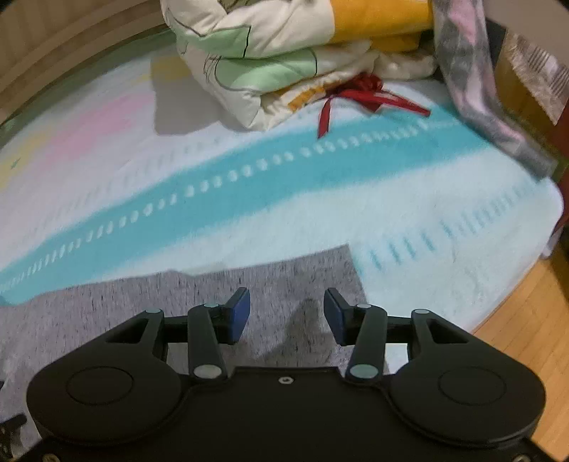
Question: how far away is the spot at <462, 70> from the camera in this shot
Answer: 10.5 inches

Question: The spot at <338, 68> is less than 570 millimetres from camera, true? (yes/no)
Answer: yes

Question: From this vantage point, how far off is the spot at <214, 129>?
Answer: 12.9 inches

